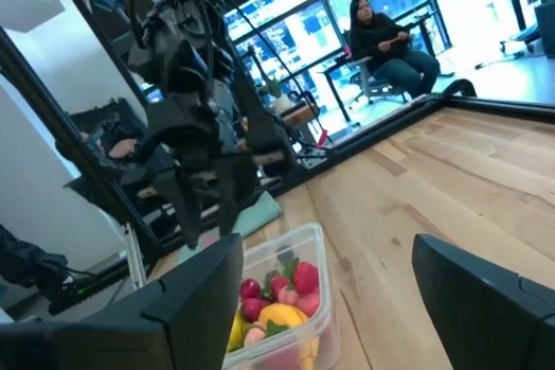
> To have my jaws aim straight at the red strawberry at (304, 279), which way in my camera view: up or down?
down
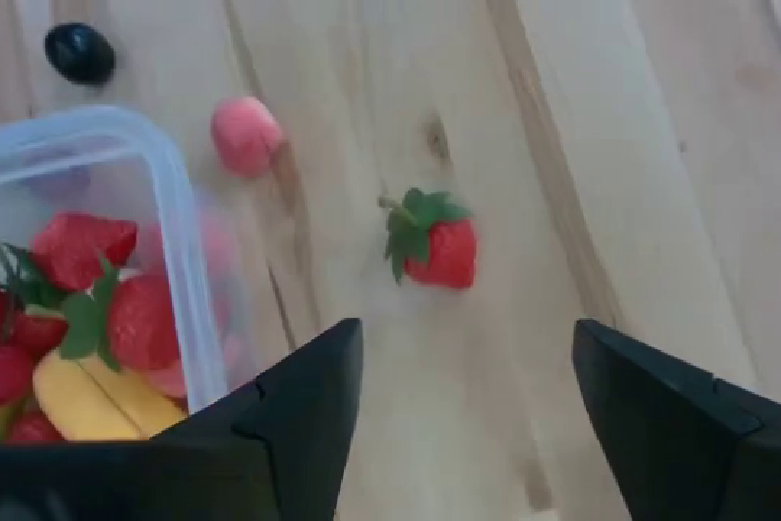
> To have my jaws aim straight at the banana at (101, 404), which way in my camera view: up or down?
down
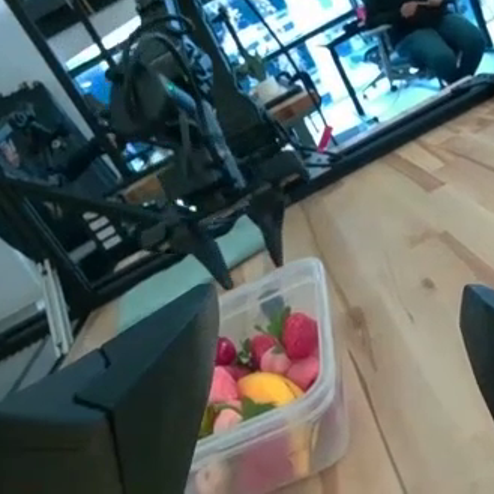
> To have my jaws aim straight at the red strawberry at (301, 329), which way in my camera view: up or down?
down
